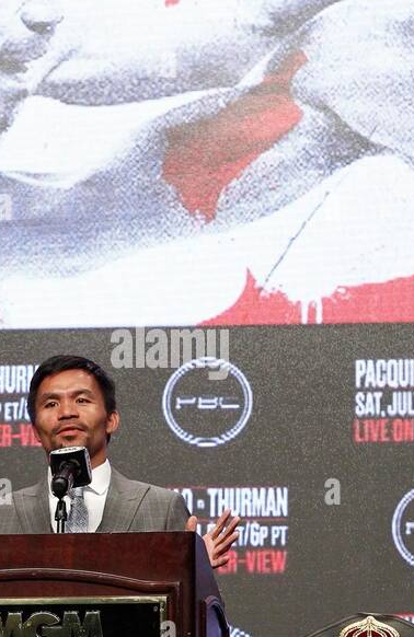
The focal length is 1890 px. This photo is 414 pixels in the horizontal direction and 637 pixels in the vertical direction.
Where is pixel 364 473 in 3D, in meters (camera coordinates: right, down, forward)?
(0.42, 0.41, 5.00)

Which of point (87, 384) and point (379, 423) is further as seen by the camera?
point (379, 423)

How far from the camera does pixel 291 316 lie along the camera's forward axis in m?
5.08

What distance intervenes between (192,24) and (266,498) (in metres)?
1.33

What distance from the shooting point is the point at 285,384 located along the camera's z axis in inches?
199

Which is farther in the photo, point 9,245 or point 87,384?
point 9,245

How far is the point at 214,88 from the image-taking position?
5222mm

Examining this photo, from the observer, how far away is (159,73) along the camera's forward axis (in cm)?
526

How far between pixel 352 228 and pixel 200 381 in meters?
0.58

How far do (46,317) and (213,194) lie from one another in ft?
1.85

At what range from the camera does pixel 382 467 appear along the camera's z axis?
5.00 m

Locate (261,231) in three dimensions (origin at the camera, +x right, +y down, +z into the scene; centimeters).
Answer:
(15, -23, 511)

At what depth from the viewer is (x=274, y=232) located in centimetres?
511

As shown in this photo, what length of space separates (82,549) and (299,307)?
2.23m

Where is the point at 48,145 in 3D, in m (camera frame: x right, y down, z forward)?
(-0.44, -0.48, 5.23)

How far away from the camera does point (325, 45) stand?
521 cm

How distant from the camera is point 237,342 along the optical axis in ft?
16.7

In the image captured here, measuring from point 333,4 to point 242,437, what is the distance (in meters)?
1.22

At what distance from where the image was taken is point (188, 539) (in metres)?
2.93

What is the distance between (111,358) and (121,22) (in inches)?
37.5
